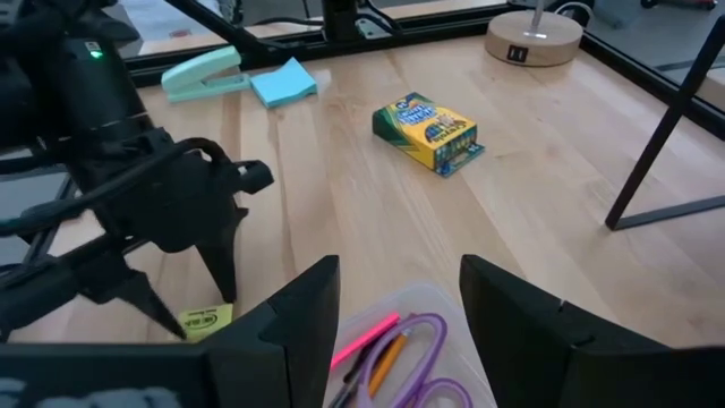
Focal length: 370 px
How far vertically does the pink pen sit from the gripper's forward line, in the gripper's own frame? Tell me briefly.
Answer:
A correction of 12.2 centimetres down.
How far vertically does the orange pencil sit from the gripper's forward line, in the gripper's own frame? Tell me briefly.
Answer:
A correction of 13.6 centimetres down.
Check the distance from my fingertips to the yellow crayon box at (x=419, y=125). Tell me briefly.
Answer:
Around 32.0 centimetres, I'd say.
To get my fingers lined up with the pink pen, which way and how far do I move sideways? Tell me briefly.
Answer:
About 0.2 centimetres to the left.
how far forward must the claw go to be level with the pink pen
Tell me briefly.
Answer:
11.9 centimetres in the pointing direction.
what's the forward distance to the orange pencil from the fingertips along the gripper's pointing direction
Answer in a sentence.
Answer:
That'd be 10.1 centimetres.
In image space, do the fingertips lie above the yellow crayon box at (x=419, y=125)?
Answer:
No.
